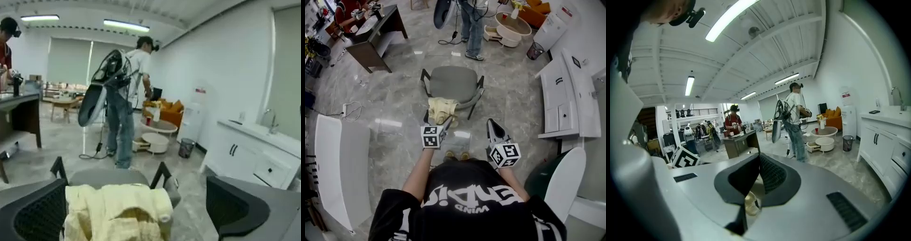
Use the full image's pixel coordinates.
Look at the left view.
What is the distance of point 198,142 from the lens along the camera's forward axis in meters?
2.375

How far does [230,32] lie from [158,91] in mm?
2784

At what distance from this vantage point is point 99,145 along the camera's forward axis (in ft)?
4.889

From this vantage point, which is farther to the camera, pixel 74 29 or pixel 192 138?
pixel 74 29

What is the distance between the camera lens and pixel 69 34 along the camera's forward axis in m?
3.168

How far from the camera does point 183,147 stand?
1.894m

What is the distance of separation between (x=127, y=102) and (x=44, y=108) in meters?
3.094

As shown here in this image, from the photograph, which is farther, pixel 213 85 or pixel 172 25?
pixel 172 25

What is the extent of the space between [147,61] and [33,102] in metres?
1.413

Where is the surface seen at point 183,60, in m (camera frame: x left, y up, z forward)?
(-0.884, 1.583, 3.072)

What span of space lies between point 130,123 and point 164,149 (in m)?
0.852

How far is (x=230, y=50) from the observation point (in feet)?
5.694

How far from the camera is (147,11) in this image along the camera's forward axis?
235.9 cm

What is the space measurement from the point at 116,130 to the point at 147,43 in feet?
3.594

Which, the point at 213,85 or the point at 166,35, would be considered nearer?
the point at 213,85

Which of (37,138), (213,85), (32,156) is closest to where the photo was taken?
(32,156)

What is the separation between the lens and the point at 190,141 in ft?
6.322

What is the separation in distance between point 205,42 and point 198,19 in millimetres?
567

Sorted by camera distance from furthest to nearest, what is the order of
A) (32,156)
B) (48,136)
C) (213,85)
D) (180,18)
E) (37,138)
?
(180,18)
(213,85)
(48,136)
(37,138)
(32,156)

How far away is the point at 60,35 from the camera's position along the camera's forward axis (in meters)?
3.083

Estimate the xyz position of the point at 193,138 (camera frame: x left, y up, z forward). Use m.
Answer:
(-0.803, -0.330, 2.287)

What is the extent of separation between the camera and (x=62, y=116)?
2.499 m

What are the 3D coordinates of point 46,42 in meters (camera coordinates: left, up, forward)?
(3.499, 2.730, 2.978)
